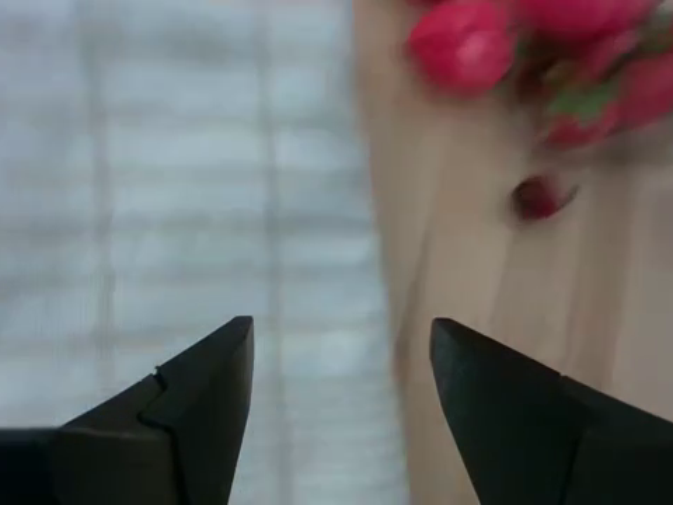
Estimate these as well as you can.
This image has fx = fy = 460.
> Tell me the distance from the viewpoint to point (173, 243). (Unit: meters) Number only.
0.162
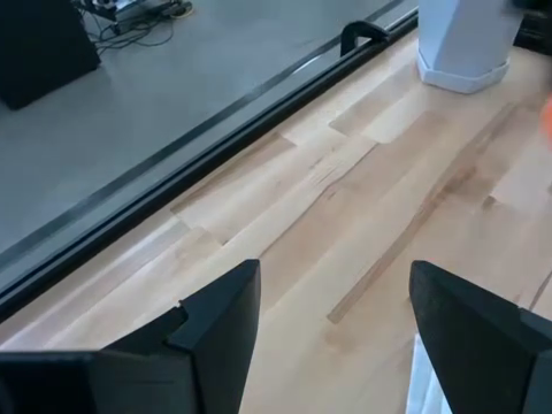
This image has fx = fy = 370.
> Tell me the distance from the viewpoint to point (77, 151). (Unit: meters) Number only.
2.092
